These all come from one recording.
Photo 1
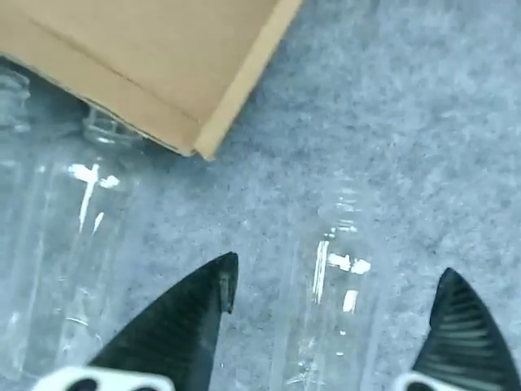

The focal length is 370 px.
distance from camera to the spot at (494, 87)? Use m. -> 0.141
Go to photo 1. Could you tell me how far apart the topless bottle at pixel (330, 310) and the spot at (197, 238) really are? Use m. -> 0.070
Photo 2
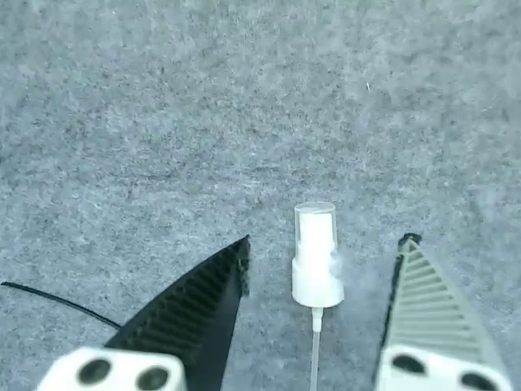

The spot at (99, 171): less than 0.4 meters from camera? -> Yes.
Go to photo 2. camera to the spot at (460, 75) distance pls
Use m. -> 0.145
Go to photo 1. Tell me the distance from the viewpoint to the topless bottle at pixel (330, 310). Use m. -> 0.172
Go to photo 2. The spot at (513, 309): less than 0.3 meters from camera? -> Yes.
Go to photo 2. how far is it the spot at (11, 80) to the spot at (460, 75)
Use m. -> 0.196
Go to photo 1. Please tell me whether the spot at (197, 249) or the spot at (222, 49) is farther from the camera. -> spot at (197, 249)
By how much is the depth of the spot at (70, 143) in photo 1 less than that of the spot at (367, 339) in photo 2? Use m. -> 0.029
